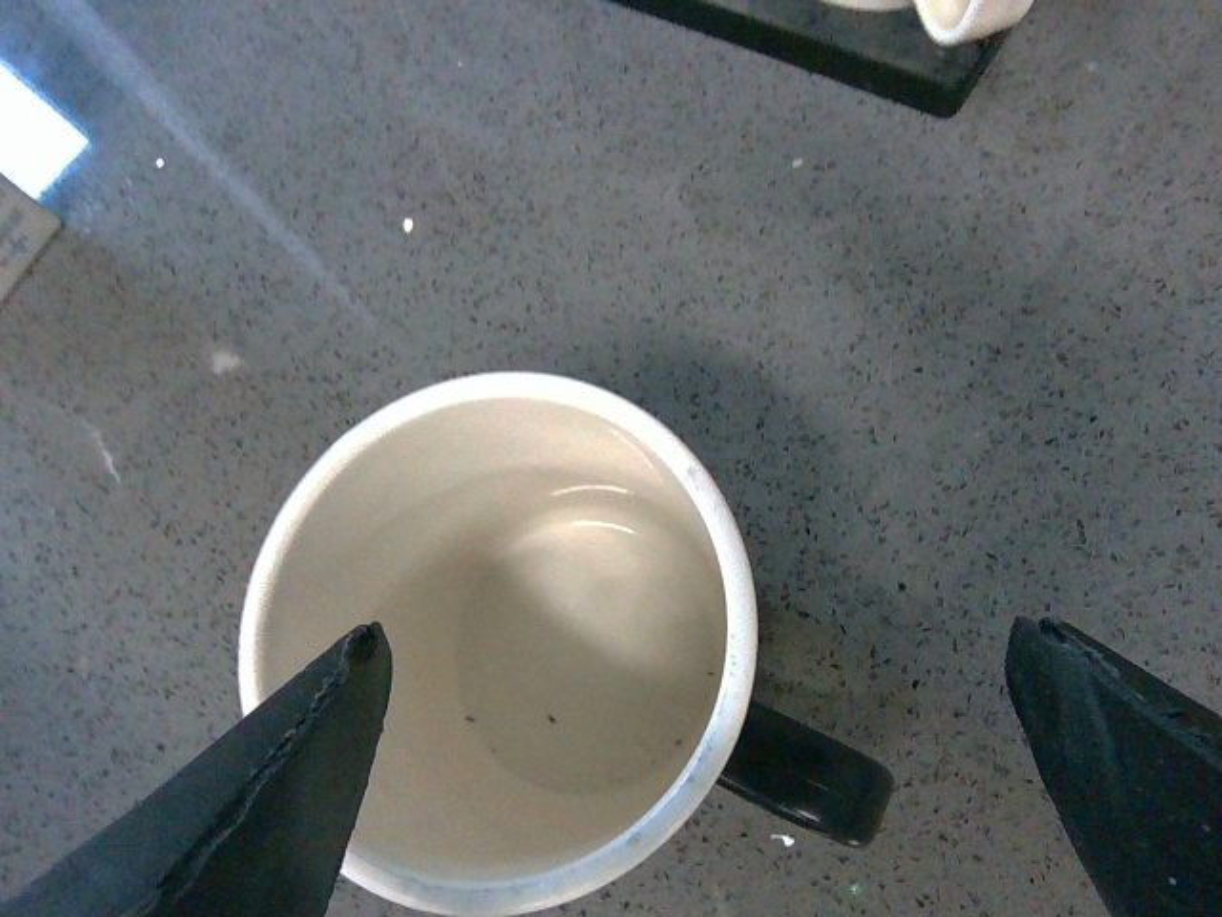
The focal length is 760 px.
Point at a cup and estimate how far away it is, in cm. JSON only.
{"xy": [501, 640], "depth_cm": 22.4}
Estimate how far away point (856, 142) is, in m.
0.265
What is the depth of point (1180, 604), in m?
0.202
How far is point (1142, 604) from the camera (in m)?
0.204
